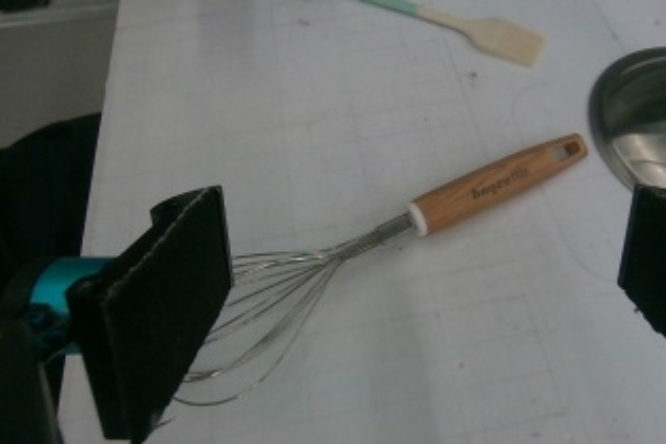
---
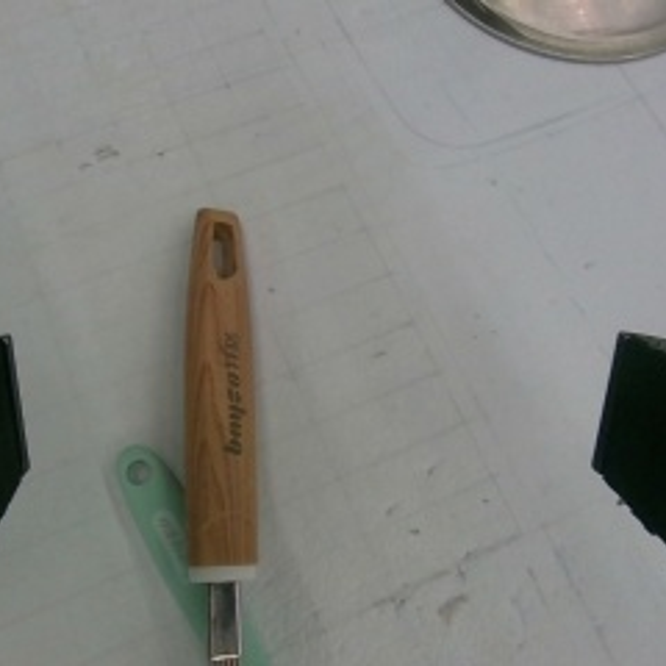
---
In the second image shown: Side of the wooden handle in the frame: left.
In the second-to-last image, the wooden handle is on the right.
